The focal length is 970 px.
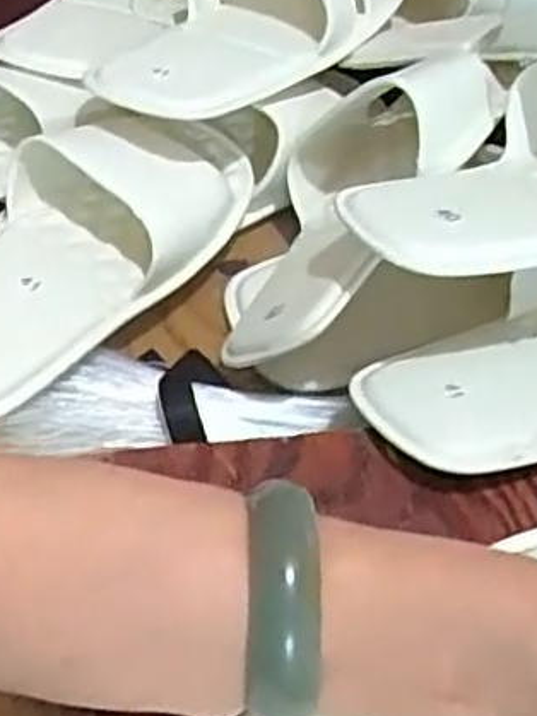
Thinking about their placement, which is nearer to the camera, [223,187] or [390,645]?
[390,645]

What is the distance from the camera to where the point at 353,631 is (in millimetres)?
269

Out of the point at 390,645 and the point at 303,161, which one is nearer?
the point at 390,645

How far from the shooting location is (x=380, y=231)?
0.40 metres

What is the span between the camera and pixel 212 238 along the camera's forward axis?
1.602 ft

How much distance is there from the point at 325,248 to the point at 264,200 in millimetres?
73

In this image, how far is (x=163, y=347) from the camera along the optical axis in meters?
0.50

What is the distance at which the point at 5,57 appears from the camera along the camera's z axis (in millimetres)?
527

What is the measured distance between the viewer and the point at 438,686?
0.912 ft

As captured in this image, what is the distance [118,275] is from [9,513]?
0.691 feet

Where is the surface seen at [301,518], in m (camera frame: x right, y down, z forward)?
(0.009, 0.044, 0.286)

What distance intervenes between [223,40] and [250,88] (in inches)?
3.14

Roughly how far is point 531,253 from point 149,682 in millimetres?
226

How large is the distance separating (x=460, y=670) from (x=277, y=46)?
1.246 feet

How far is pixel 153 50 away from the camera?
51.8 cm

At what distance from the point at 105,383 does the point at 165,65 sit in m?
0.18

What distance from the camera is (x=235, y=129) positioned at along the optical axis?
1.906ft

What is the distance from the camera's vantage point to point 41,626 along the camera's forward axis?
0.27m

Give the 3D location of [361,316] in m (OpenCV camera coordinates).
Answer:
(0.044, -0.021, 0.475)

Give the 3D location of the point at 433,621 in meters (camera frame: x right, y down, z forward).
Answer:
(0.042, 0.066, 0.267)
